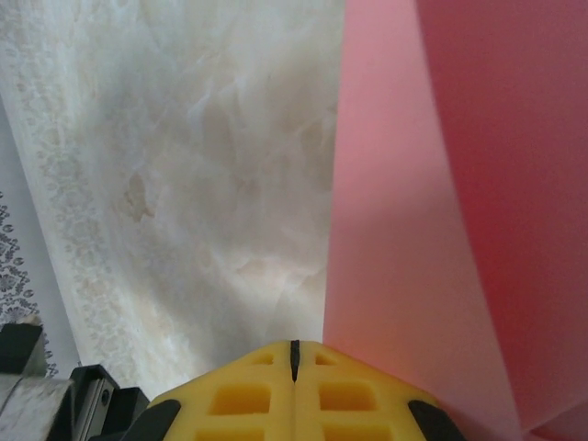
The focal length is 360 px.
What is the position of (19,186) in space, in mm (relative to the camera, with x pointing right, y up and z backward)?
(-478, 67, -622)

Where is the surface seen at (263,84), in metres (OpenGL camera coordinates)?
(-0.009, 0.042, -0.109)

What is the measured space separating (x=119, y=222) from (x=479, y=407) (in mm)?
250

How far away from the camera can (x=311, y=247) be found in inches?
4.34

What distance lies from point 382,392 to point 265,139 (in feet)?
0.260

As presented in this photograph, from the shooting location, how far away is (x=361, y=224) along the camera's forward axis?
0.075 meters

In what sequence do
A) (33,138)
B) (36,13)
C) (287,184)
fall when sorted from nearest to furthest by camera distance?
1. (287,184)
2. (36,13)
3. (33,138)

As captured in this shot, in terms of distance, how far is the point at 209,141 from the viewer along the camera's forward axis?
13.9 centimetres

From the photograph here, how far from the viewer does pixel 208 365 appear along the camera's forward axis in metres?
0.196

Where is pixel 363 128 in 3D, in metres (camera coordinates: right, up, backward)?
(0.014, 0.019, -0.073)

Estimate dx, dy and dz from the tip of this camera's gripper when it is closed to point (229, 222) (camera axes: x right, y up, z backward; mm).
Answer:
(-26, 36, -50)

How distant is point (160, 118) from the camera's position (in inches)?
6.53

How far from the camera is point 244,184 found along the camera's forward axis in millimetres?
128

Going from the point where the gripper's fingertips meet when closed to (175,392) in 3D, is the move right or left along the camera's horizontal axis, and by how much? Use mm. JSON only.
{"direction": "left", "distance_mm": 23}

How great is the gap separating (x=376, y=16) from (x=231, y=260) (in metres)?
0.106

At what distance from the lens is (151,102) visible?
169 millimetres

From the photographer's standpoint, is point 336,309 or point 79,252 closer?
point 336,309

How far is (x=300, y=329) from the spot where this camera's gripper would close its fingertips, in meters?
0.031

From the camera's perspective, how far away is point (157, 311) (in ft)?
0.787

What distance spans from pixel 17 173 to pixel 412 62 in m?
0.752

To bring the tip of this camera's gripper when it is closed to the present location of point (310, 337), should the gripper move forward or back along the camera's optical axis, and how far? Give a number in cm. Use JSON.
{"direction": "forward", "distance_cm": 2.9}

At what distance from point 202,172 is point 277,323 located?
0.223 feet

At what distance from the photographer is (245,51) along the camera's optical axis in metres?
0.111

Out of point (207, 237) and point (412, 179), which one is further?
point (207, 237)

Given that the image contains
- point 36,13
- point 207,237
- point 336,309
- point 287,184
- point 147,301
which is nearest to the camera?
point 336,309

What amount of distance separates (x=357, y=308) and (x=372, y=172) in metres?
0.029

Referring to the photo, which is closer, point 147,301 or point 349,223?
point 349,223
